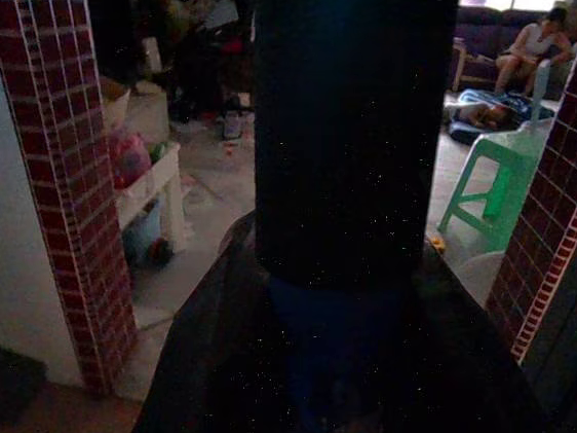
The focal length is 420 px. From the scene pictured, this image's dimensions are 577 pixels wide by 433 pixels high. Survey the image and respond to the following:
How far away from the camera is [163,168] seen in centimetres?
125.5

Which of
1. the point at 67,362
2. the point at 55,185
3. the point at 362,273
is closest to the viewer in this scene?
the point at 362,273

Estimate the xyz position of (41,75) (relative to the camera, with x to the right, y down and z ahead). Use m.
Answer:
(-0.397, -0.226, 0.647)

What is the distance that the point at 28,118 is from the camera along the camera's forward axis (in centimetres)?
67.0

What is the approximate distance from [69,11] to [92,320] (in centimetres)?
60.9

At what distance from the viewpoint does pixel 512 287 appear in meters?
0.874

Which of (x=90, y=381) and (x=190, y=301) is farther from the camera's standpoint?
(x=90, y=381)

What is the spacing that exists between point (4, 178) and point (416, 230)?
34.22 inches

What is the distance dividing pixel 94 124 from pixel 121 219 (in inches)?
10.96

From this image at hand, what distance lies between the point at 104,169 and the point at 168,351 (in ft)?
2.950

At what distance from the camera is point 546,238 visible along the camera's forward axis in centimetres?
78.0

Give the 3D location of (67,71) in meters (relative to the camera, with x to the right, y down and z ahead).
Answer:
(-0.389, -0.254, 0.708)

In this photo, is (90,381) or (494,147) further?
(494,147)

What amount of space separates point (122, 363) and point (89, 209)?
44.1cm

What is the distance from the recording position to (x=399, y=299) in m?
0.066

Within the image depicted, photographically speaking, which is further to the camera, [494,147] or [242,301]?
[494,147]

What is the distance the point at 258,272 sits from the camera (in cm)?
6.7

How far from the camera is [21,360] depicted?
0.975 meters

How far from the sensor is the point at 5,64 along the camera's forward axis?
2.067ft

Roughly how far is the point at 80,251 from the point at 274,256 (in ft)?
2.790

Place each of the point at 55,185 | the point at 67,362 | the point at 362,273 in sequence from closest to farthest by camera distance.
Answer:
1. the point at 362,273
2. the point at 55,185
3. the point at 67,362

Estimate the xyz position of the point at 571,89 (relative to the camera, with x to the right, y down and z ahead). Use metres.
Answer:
(0.510, -0.228, 0.751)

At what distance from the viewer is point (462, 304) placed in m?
0.064
